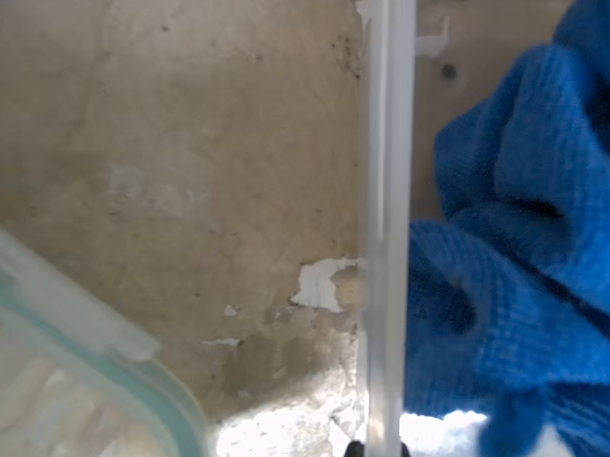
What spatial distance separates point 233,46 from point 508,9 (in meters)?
0.089

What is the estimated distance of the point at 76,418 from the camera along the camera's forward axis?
112mm

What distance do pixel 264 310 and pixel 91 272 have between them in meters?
0.045

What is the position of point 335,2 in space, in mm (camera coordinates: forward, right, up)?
(110, 10, 60)

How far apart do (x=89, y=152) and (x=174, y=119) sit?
22 millimetres

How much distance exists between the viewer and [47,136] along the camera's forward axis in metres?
0.106

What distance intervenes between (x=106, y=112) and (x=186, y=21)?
3.0 centimetres

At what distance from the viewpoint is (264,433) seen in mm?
118

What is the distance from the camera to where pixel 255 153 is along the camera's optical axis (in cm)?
11.1

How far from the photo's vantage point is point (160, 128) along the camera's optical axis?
0.108 metres

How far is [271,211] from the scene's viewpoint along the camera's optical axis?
0.112 meters

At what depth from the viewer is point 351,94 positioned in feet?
0.368

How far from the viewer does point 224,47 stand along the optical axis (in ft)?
0.354

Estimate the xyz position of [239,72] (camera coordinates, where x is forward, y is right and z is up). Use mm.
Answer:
(109, -16, 39)

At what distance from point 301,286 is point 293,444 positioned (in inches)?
1.99

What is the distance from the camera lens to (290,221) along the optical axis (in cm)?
11.3

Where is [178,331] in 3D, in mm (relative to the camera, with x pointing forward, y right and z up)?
(113, -35, -28)

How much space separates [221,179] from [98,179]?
0.096 ft
